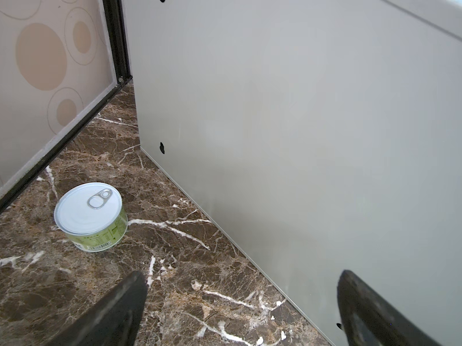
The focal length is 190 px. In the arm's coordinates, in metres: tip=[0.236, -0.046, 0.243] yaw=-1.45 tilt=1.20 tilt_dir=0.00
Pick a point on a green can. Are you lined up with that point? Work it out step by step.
Green can: pixel (89, 213)
Where the gripper would land, going straight down: (187, 330)
Offset right in the image ≈ -0.154 m
Offset up in the image ≈ 0.113 m
Image right, in the arm's axes = (cos(yaw), sin(yaw)) = (cos(-1.45), sin(-1.45)) = (0.121, -0.993)
Image up, in the arm's axes = (-sin(yaw), cos(yaw)) = (0.993, 0.121)
Move = offset right × image right + offset up × image up = -0.154 × (0.121, -0.993) + 0.113 × (0.993, 0.121) = (0.094, 0.167) m
Goal = tip + move = (0.236, -0.046) + (0.094, 0.167) = (0.330, 0.121) m
Length of the move = √(0.094² + 0.167²) = 0.192 m
Lined up (within 0.02 m)? 0.192 ≥ 0.02, so no
